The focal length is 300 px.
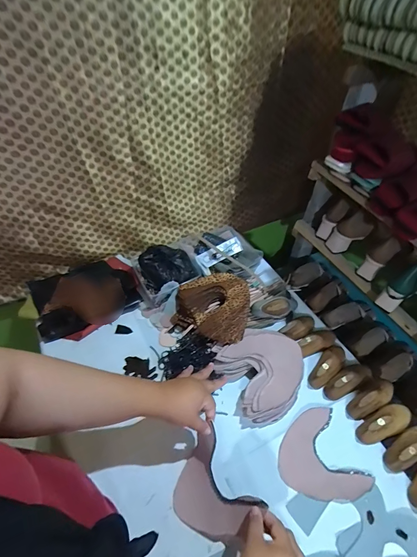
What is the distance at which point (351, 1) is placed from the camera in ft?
1.894

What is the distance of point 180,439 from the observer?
1.978 feet

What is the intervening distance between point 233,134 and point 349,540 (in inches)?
36.75

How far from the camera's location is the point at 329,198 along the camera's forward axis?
93.6cm

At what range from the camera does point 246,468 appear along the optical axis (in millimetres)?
591

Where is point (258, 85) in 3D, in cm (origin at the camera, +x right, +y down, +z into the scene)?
(12.8, -49.3, 76.2)

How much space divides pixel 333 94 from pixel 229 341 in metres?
0.792

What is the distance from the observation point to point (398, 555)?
50.6 cm

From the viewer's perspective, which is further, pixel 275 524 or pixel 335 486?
pixel 335 486

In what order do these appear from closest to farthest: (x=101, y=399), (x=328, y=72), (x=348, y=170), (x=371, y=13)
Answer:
1. (x=101, y=399)
2. (x=371, y=13)
3. (x=348, y=170)
4. (x=328, y=72)

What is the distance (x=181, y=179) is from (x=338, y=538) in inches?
34.49

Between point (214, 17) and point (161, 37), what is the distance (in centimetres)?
12.0

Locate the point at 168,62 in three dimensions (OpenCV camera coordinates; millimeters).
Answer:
(-87, -466, 641)

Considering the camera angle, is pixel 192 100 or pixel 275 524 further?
pixel 192 100

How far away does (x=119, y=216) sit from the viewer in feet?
2.844

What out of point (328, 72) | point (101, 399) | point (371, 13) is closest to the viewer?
point (101, 399)

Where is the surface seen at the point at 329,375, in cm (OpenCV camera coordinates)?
(28.9, 23.1, 71.1)

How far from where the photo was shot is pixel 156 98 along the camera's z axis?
683mm

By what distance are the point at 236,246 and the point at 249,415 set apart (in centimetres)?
49.7

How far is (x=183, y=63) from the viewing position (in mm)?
649

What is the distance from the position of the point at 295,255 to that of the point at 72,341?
82.0cm

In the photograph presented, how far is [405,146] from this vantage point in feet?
2.060

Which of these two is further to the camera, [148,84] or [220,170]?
[220,170]
